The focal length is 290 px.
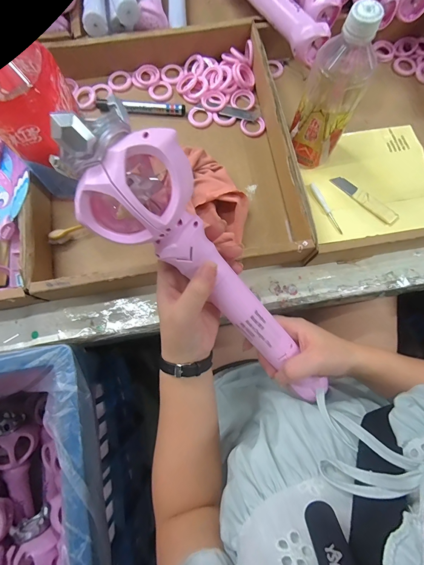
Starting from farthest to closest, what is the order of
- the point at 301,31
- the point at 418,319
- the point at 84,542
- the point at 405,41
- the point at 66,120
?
the point at 418,319, the point at 405,41, the point at 301,31, the point at 84,542, the point at 66,120

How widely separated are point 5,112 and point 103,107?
21.8 centimetres

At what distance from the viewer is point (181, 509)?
30.0 centimetres

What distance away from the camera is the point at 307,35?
1.281ft

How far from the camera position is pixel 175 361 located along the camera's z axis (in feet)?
0.95

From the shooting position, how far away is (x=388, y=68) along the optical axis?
486 mm

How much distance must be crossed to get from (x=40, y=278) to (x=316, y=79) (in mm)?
393

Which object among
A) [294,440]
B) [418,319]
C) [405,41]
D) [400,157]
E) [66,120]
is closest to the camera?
[66,120]

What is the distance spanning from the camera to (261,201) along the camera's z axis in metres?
0.42

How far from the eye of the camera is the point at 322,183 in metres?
0.43

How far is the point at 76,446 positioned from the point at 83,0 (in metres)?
0.61

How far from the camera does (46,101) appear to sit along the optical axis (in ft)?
0.93

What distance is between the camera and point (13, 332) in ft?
1.25

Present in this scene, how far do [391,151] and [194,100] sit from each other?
1.019 feet

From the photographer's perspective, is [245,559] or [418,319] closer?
[245,559]

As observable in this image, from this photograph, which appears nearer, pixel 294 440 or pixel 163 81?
pixel 294 440

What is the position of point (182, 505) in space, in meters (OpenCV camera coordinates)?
(-0.030, 0.230, 0.301)

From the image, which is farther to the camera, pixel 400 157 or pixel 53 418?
pixel 400 157

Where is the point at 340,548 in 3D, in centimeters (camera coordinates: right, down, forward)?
(6.8, 14.2, 15.6)

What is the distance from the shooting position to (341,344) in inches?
12.73

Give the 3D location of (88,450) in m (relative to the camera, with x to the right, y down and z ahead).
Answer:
(-0.145, 0.198, 0.344)

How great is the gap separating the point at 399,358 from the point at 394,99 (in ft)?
1.35

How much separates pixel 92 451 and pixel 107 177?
0.32 metres
